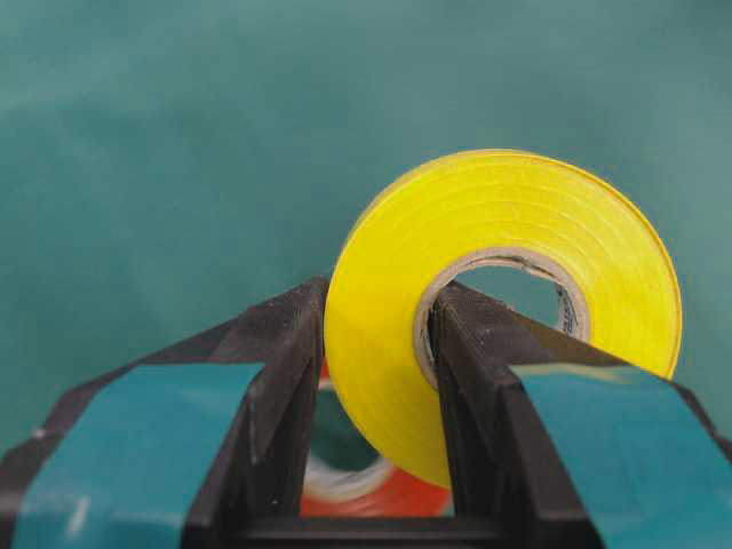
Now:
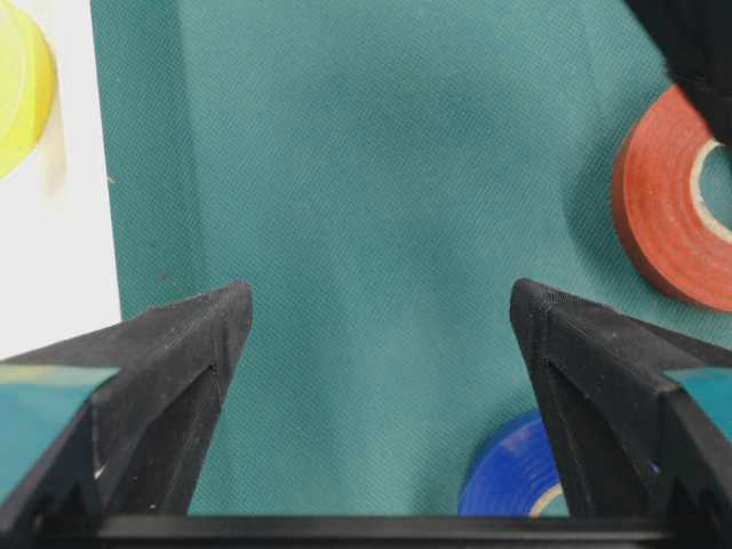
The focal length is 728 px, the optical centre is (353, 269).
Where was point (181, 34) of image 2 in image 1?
out of view
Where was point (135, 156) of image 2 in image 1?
out of view
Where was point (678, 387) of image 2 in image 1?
on the gripper
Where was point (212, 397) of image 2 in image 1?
on the gripper
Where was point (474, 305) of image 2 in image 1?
out of view
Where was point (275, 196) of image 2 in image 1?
out of view
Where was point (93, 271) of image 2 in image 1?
out of view
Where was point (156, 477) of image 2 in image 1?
on the gripper
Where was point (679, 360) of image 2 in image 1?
on the gripper
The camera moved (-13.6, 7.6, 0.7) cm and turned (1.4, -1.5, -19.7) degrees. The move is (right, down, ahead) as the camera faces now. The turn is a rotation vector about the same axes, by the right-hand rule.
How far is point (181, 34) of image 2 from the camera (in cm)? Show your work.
In image 1: out of view, so can't triangulate
Depth by eye ≈ 24.6 cm
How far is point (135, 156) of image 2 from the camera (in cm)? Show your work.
In image 1: out of view, so can't triangulate
Depth by eye ≈ 24.4 cm
